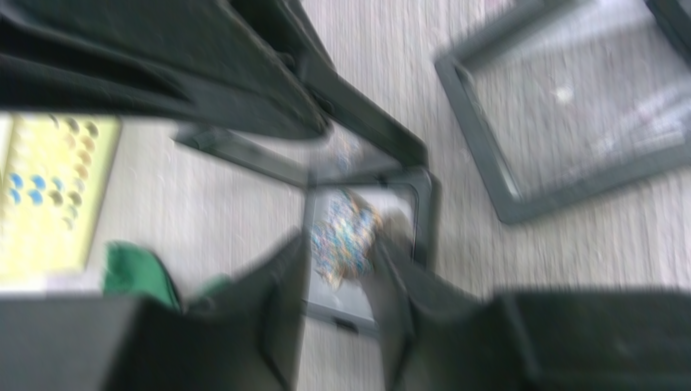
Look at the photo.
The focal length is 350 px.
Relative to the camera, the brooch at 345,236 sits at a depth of 5.9 inches.
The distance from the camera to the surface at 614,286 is 4.3 inches.
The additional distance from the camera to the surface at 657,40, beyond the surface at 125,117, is 0.8 inches.
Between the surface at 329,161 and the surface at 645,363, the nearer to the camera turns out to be the surface at 645,363.
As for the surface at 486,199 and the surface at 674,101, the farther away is the surface at 486,199.
